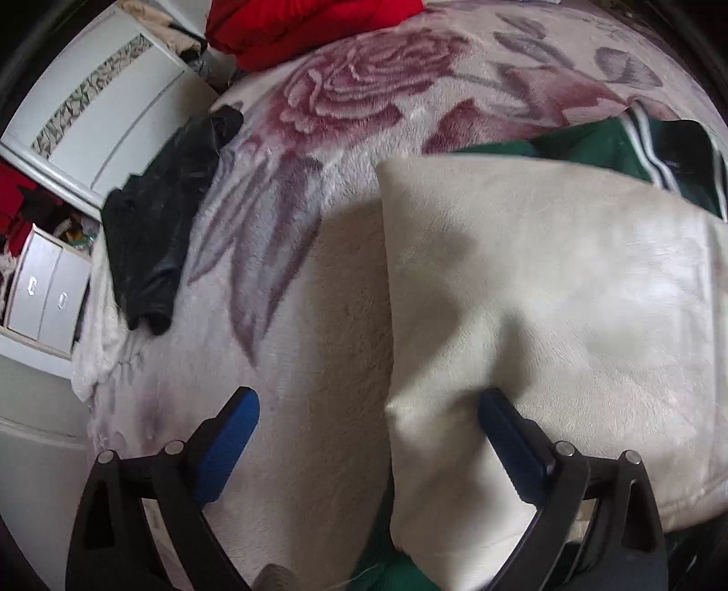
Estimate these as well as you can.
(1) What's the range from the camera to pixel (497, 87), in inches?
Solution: 8.8
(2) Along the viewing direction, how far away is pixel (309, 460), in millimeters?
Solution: 170
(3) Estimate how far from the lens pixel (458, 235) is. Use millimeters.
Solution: 127
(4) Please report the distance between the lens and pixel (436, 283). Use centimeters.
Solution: 12.9
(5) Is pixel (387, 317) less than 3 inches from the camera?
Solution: no
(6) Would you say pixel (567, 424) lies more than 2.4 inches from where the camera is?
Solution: yes
